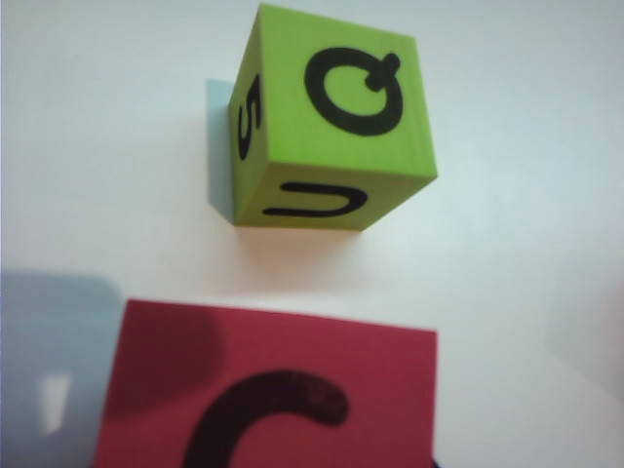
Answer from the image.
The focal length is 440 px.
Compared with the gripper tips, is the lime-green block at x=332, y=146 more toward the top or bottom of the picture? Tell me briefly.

The lime-green block at x=332, y=146 is closer to the top edge than the gripper tips.

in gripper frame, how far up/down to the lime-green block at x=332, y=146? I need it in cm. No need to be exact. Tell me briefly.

It's 4 cm up in the gripper's frame.

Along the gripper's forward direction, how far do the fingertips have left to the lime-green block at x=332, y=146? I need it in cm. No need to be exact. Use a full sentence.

Counting only the direction the gripper points, the lime-green block at x=332, y=146 is ahead of the jaw tips by 5 cm.

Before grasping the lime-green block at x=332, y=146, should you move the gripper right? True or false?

True

